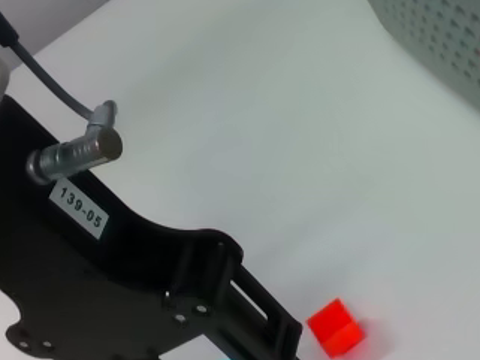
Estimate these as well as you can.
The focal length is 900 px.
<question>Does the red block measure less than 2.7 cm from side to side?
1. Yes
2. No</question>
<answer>1</answer>
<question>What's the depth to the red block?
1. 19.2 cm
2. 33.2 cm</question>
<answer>2</answer>
